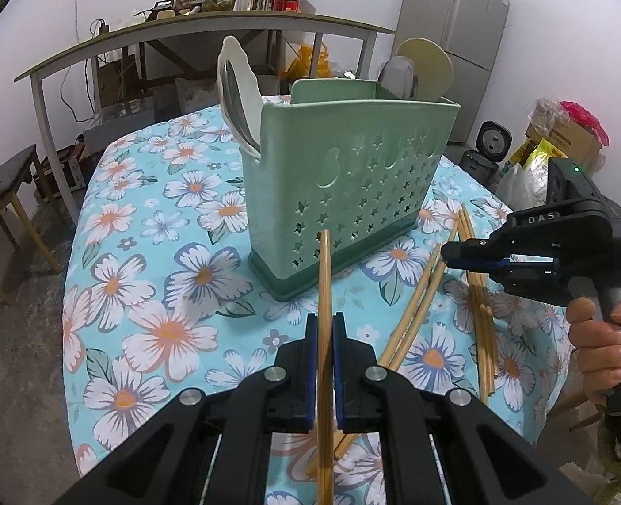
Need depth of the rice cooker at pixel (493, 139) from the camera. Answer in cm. 139.5 centimeters
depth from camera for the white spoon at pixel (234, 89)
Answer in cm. 12.1 centimeters
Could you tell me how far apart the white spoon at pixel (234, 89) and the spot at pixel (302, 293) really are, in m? 0.149 meters
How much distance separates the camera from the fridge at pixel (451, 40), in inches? 48.1 inches
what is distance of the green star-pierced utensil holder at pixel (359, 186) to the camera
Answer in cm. 17.7 centimeters
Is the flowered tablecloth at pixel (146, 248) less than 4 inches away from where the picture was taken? no
